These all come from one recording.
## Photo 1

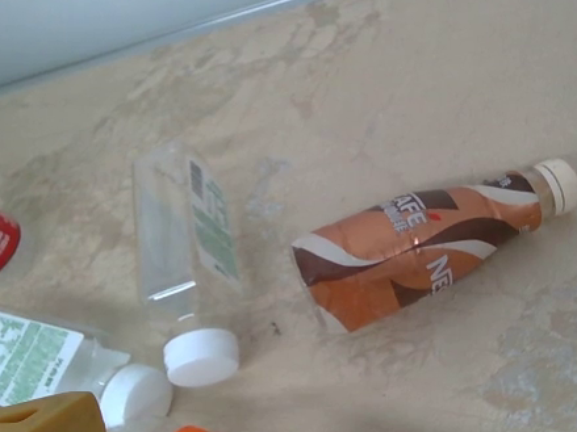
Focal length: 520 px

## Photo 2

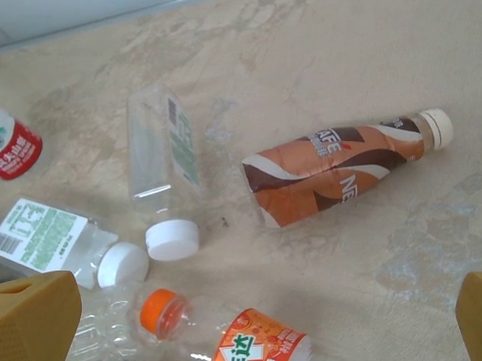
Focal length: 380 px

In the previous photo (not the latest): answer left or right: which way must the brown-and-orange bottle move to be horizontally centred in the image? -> left
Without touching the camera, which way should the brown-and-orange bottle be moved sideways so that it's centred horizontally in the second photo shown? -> left
